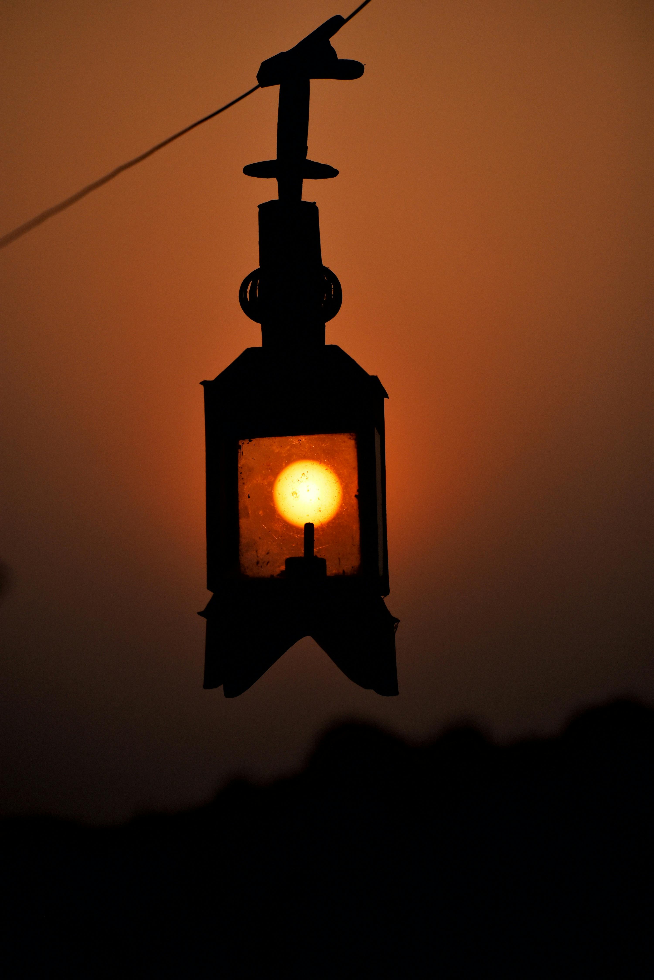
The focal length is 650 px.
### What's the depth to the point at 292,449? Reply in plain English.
Maybe 0.385 m.

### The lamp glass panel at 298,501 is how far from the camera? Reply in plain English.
Roughly 0.376 m.

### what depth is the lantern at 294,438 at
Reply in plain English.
It's about 0.386 m away.

